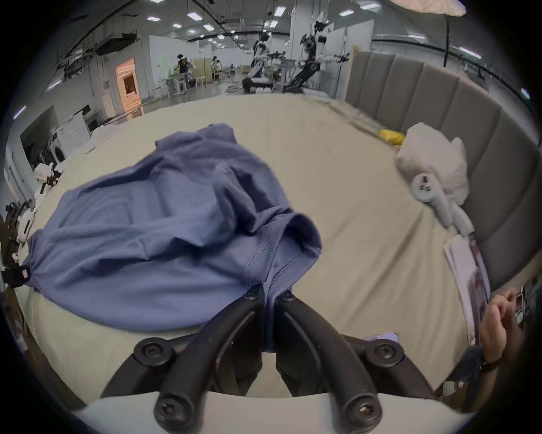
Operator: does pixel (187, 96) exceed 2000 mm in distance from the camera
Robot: Yes
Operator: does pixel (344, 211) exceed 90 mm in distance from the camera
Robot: Yes
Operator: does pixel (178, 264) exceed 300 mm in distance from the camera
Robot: No
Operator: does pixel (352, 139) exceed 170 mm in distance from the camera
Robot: Yes
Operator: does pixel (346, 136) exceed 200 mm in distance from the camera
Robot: Yes
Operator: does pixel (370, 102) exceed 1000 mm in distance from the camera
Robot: No
